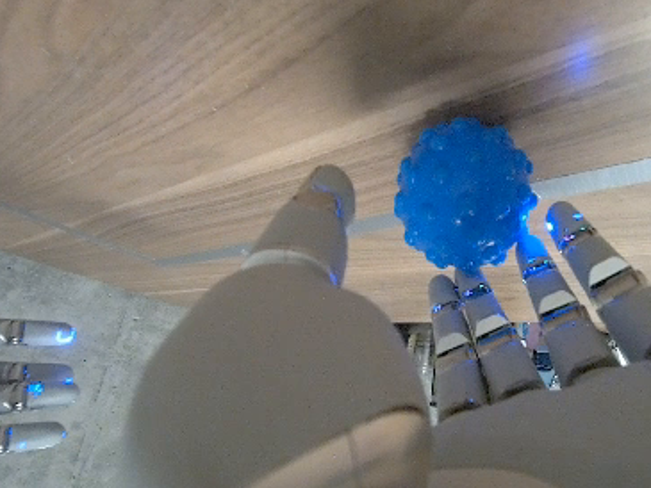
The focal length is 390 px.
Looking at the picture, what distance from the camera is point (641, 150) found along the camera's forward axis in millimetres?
167

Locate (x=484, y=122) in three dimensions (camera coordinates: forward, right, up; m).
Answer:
(0.184, 0.077, 0.054)

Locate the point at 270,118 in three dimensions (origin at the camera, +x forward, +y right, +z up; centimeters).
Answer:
(23.2, -2.6, 6.0)

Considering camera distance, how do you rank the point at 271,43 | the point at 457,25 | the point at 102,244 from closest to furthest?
the point at 457,25 < the point at 271,43 < the point at 102,244

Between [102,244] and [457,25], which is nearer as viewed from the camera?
[457,25]

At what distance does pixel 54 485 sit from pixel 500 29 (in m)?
0.83

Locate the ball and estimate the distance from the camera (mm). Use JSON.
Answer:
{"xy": [464, 191], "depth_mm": 159}

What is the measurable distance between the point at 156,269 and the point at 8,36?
403mm

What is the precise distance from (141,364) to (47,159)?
20.61 inches

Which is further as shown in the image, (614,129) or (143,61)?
(143,61)

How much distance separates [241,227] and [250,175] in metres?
0.10

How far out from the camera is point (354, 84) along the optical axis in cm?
19.1

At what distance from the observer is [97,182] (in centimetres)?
37.4

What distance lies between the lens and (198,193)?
0.34 meters

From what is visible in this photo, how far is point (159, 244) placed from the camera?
504mm

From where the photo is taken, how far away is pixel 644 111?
5.85 inches

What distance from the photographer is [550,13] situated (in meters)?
0.13

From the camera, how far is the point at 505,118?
0.583 feet
